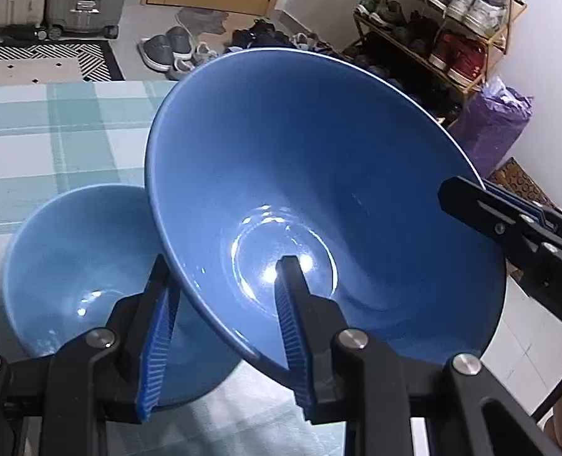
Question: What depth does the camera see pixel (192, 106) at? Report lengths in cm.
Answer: Looks like 15.8 cm.

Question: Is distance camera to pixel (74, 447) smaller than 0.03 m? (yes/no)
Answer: no

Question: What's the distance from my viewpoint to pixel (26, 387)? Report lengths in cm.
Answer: The camera is 6.7 cm from pixel (26, 387).

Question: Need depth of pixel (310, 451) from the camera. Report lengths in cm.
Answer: Approximately 38.5 cm.

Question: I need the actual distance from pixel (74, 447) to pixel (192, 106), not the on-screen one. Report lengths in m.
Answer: I'd say 0.141 m.

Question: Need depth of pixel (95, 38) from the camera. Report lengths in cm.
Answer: Looks like 182.1 cm.

